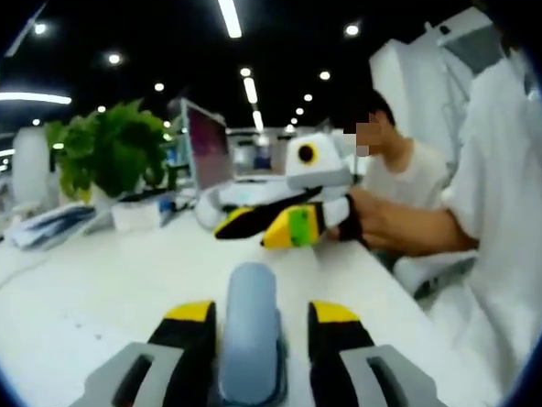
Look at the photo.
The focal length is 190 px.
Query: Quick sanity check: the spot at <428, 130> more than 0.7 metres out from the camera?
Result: Yes.
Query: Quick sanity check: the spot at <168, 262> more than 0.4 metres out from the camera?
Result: No.
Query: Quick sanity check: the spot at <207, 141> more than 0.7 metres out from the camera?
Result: No.
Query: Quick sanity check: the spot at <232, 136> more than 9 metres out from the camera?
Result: No.
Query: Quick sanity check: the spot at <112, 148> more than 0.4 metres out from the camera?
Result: No.
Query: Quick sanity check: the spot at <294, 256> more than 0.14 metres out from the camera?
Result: Yes.
